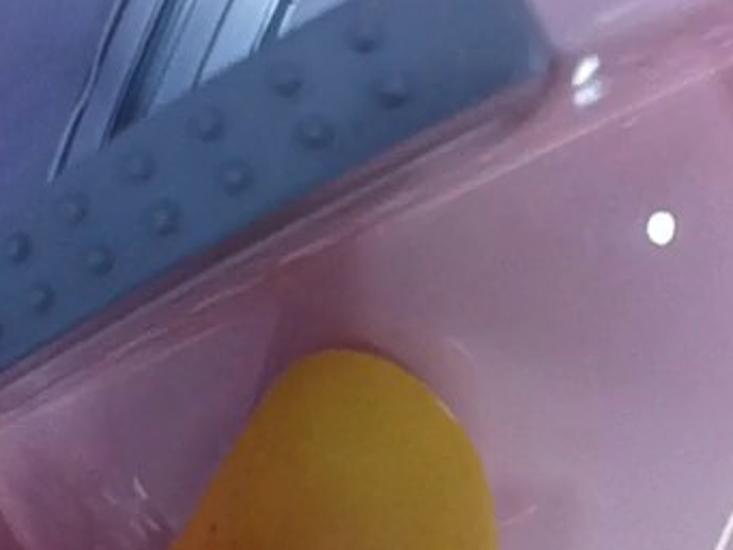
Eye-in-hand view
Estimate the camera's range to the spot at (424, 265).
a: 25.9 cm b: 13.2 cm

b

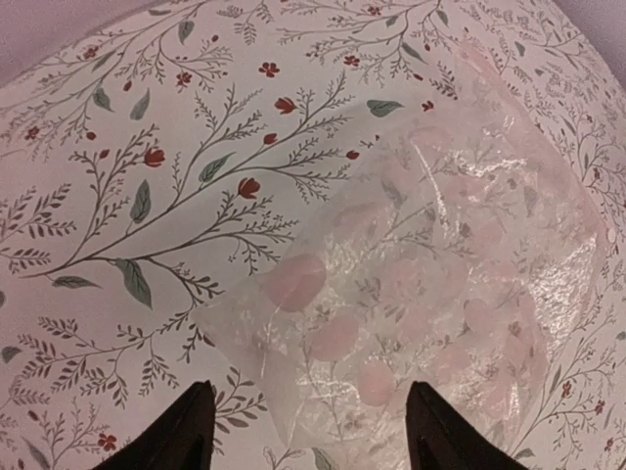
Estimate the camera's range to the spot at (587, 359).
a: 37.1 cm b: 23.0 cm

b

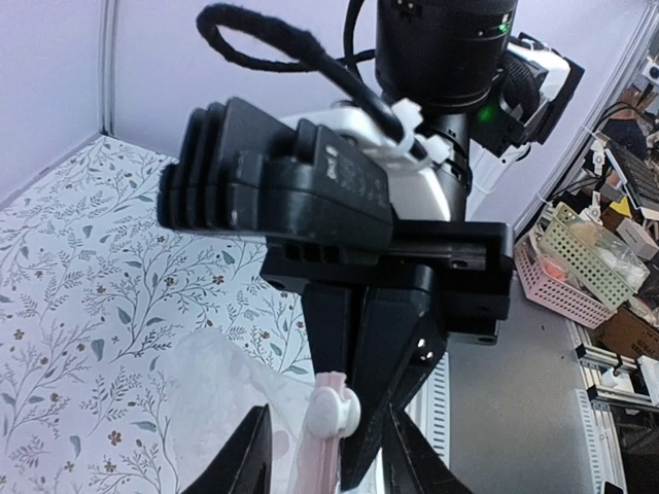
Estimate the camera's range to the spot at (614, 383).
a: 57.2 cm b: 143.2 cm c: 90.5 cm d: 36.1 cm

a

